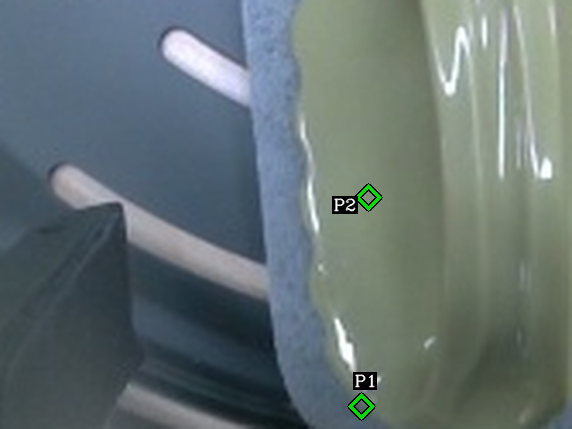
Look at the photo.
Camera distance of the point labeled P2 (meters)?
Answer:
Around 0.143 m.
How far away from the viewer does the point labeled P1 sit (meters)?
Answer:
It's roughly 0.151 m from the lens.
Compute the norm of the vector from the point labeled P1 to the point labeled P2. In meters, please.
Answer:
Roughly 0.043 m in a straight line.
